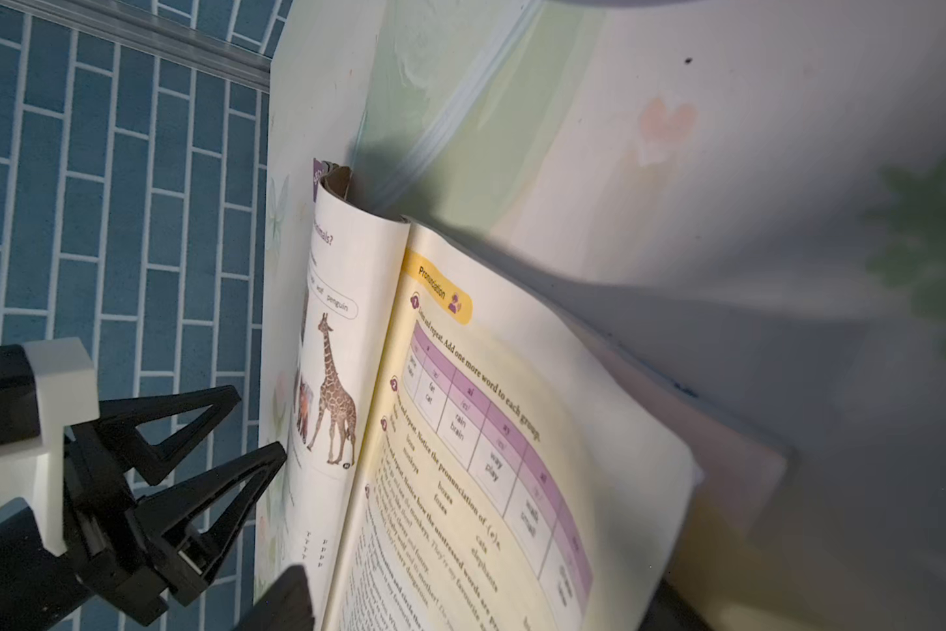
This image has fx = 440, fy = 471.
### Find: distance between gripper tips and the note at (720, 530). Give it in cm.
Distance from the claw tips to the note at (720, 530) is estimated at 6.0 centimeters.

